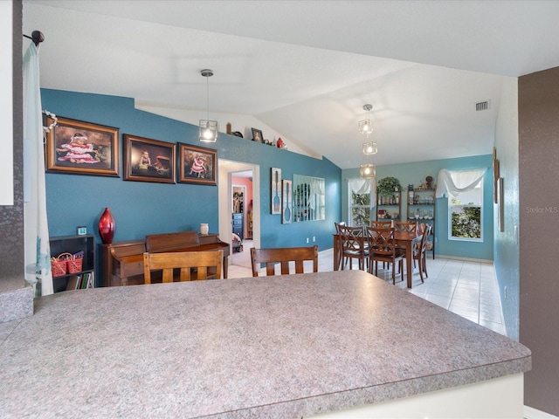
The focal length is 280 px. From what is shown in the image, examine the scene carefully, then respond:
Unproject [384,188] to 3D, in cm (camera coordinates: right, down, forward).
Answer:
(269, -52, 713)

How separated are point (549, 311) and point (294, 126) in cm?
471

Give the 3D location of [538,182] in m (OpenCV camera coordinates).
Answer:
(1.63, -0.17, 1.75)

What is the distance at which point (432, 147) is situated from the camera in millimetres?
5879

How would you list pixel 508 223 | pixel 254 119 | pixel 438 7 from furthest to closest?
pixel 254 119, pixel 508 223, pixel 438 7

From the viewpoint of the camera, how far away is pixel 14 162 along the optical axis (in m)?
1.07

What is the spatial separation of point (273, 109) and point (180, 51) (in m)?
2.53

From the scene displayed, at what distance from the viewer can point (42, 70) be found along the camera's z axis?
2.35m

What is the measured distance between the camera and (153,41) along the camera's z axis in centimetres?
217

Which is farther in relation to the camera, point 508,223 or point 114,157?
point 114,157

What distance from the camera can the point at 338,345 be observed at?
2.60 feet

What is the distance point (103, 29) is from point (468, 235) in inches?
275

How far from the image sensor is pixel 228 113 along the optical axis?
473 cm

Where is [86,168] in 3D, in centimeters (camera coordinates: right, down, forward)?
(-205, -44, 297)

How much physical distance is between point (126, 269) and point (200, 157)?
2.02 meters

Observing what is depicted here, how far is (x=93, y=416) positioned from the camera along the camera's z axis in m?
0.53

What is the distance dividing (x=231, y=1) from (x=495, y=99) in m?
4.40

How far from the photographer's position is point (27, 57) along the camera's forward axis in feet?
4.45

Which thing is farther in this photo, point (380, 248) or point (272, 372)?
point (380, 248)

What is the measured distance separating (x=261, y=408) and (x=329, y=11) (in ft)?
4.88

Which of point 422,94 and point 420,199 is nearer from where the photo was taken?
point 422,94

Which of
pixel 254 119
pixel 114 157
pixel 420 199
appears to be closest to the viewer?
pixel 114 157

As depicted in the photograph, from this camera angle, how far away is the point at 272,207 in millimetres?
5492
